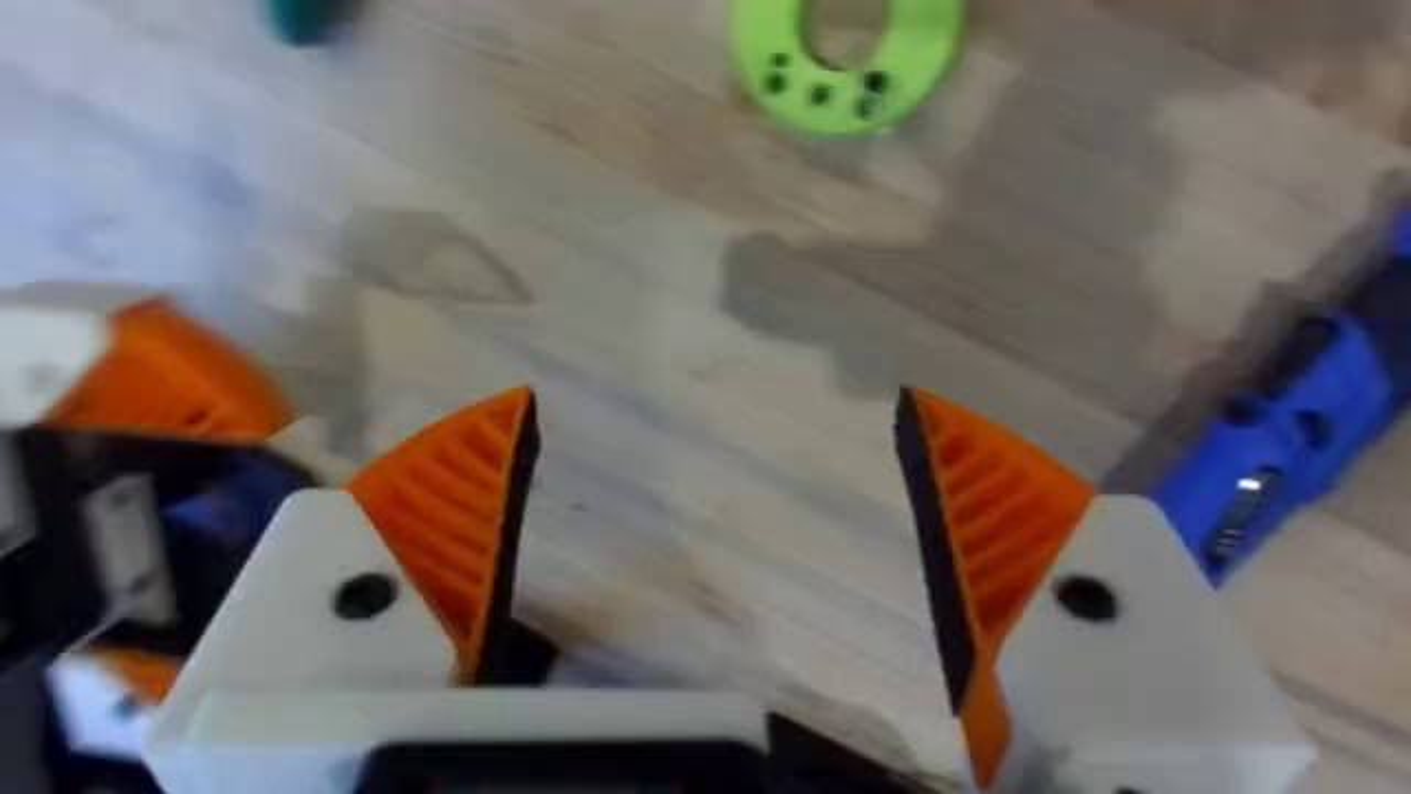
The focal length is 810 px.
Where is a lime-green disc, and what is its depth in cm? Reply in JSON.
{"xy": [825, 100], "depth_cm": 32.7}
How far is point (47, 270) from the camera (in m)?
0.467
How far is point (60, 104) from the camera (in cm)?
42.9
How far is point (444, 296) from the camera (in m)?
0.415
